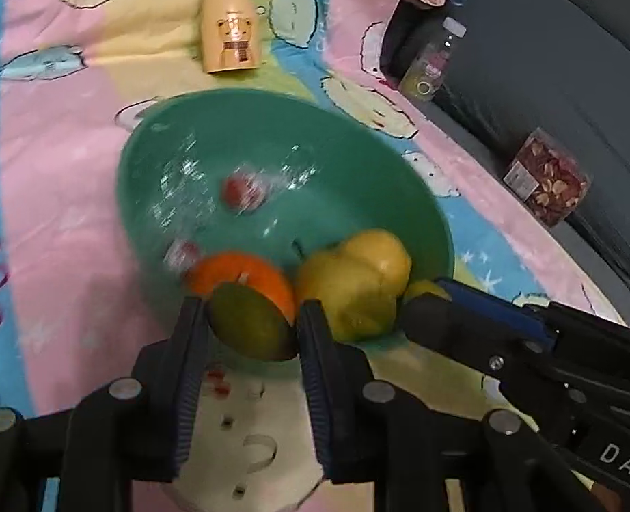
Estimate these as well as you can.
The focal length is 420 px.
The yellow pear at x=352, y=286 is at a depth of 8.5 in.
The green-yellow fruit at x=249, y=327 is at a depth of 4.7 in.
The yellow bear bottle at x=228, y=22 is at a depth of 15.9 in.
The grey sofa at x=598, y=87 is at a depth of 22.2 in.
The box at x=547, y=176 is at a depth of 21.6 in.
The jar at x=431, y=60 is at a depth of 25.1 in.
